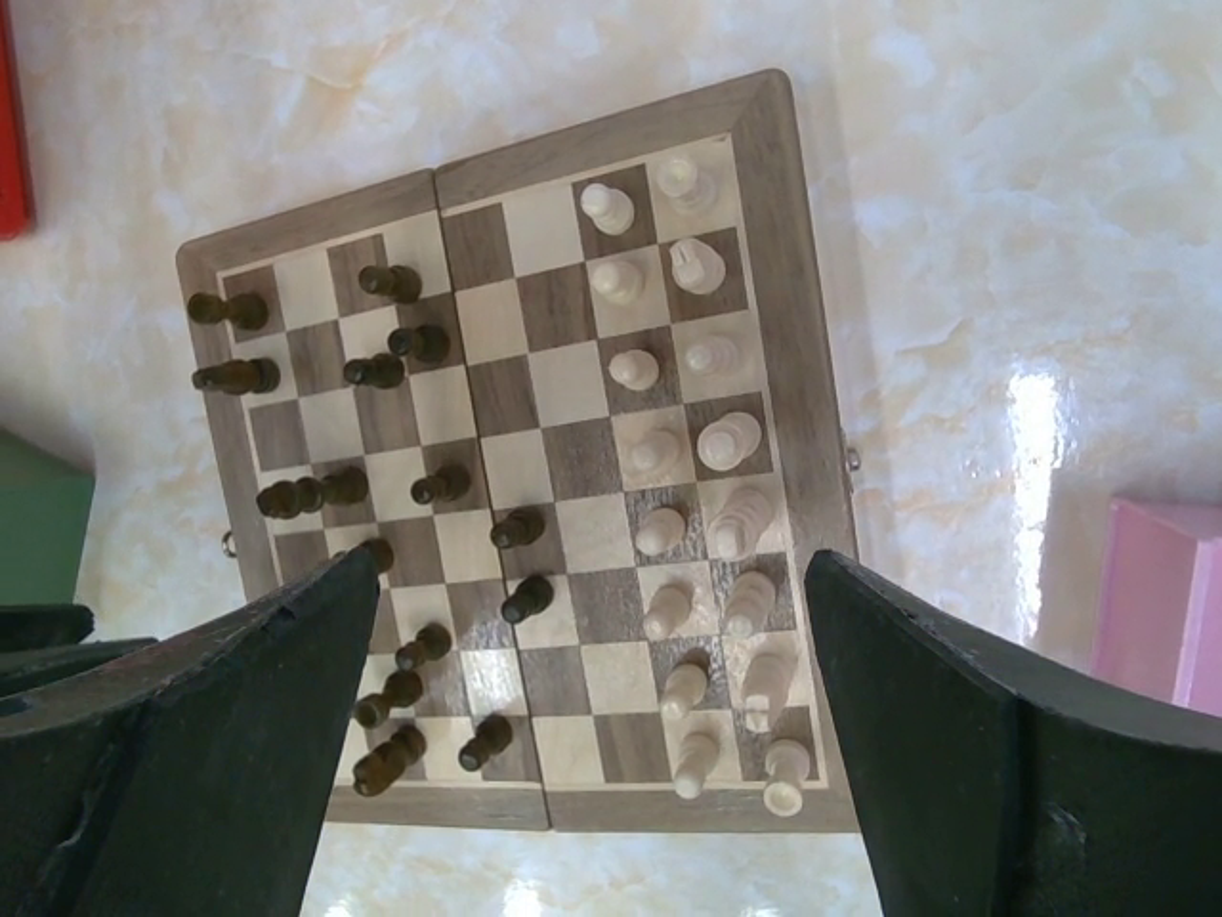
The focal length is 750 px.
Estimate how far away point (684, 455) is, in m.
0.29
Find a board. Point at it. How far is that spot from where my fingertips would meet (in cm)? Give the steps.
Where the fingertips would meet: at (592, 566), depth ≈ 14.9 cm
Board: at (524, 405), depth ≈ 30.8 cm
Forward = object depth - fingertip depth = 30.8 - 14.9 = 15.9 cm
Right of the fingertips ≈ -3.2 cm
Down from the fingertips ≈ -4.4 cm
Total distance = sqrt(forward^2 + right^2 + down^2) = sqrt(15.9^2 + (-3.2)^2 + (-4.4)^2) = 16.8 cm
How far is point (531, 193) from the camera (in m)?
0.29
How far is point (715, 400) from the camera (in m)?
0.28
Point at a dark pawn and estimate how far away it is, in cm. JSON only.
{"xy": [531, 597], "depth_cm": 30.3}
